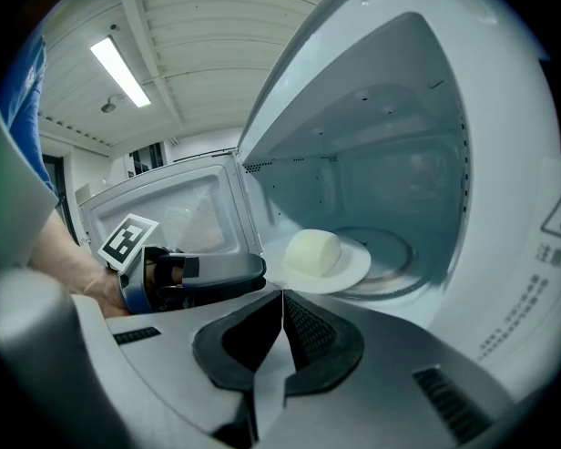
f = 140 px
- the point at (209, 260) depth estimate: 0.133m
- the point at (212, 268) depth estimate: 0.128m
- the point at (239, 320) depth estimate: 0.060m
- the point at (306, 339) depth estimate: 0.069m
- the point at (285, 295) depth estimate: 0.093m
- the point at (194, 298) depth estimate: 0.115m
